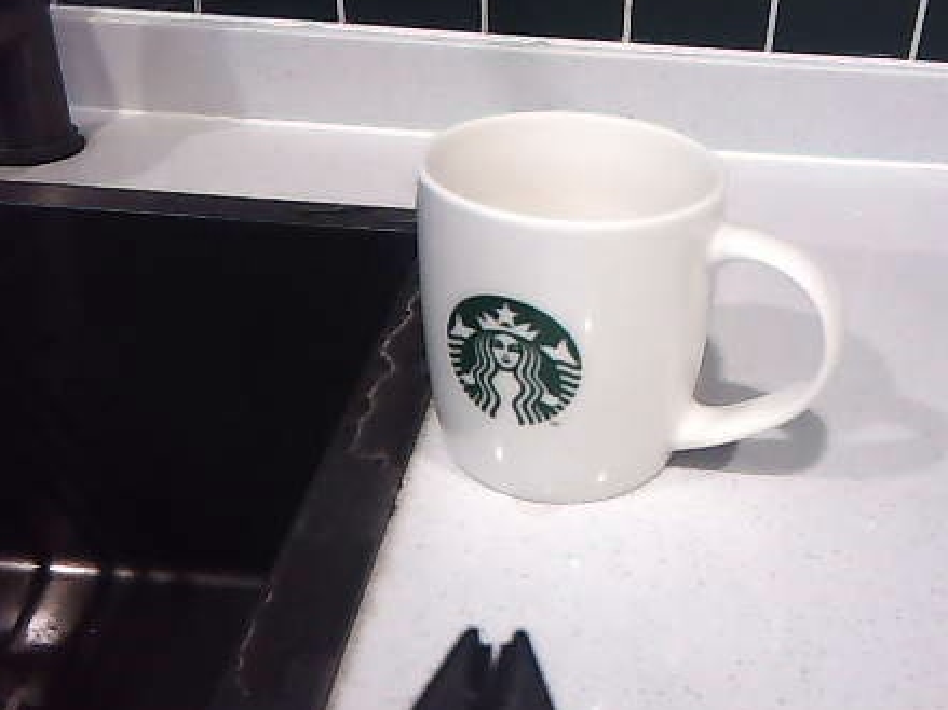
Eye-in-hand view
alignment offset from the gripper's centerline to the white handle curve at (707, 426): 0.04 metres right, 0.10 metres down
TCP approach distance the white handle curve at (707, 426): 0.16 metres
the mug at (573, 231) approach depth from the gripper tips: 0.15 metres
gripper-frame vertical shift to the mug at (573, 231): 0.03 metres down
